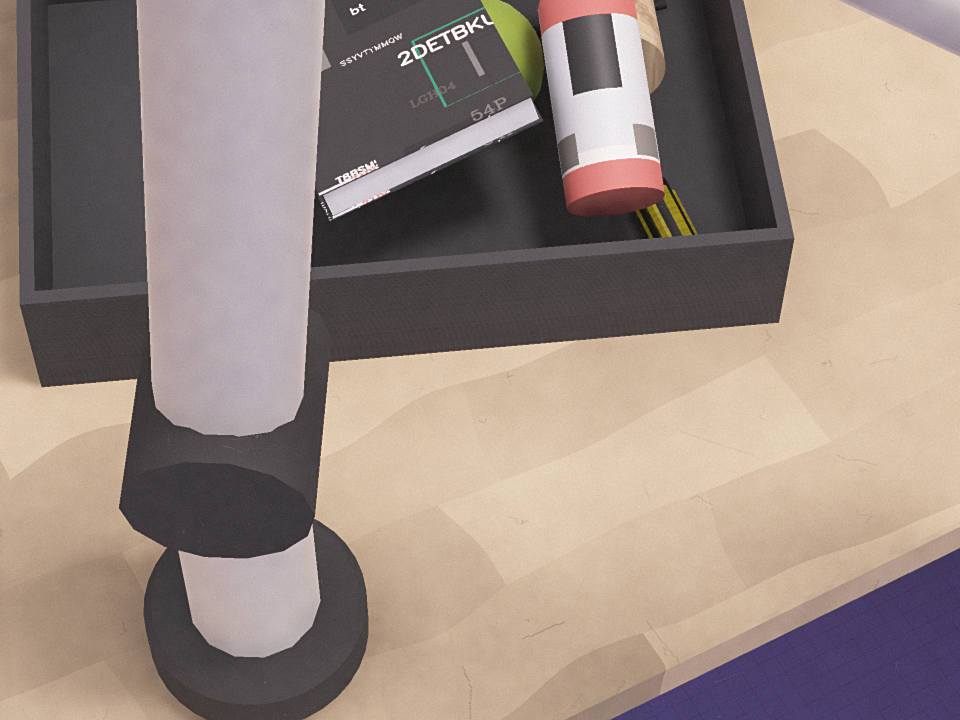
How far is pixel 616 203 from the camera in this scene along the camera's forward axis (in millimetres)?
1283

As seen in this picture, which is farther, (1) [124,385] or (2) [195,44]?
(1) [124,385]

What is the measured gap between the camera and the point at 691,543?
1244 millimetres

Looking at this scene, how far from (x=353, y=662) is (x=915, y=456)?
0.997ft

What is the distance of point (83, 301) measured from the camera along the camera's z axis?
123.2cm

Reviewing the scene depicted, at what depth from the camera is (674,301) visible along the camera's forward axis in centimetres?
128.8

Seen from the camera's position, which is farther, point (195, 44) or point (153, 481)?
point (153, 481)

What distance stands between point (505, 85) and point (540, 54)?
9.6 cm

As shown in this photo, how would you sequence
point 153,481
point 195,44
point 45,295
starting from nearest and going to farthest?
point 195,44 → point 153,481 → point 45,295

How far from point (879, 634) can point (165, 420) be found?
1.341 metres

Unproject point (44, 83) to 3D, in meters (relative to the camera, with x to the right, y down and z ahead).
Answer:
(-0.235, -0.149, 1.370)

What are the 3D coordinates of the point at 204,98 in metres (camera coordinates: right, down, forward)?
(-0.090, -0.085, 0.827)

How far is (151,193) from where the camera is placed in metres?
0.896

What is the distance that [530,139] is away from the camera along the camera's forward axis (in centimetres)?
137.6

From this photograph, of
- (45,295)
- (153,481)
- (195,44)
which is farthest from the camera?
(45,295)

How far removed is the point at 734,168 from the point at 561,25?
0.475ft

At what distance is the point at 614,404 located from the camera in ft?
4.225

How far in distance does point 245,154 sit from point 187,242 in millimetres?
61

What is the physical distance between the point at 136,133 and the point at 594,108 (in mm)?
268

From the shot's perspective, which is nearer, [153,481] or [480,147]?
[153,481]

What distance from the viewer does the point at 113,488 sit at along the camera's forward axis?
1260 millimetres

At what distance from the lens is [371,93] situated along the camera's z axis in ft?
4.195

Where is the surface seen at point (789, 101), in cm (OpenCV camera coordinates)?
(17.0, -14.2, 139.4)
